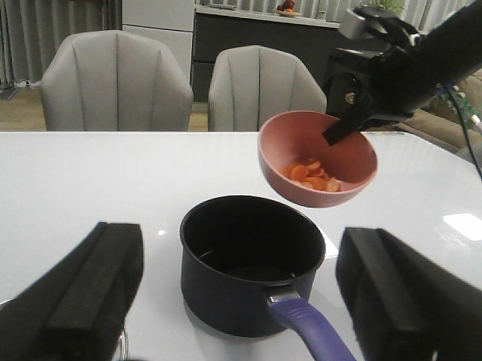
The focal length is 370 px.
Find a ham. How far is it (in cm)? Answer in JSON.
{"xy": [310, 175], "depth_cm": 43.8}
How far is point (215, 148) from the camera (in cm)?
87.5
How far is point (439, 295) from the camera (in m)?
0.075
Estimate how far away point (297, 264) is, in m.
0.488
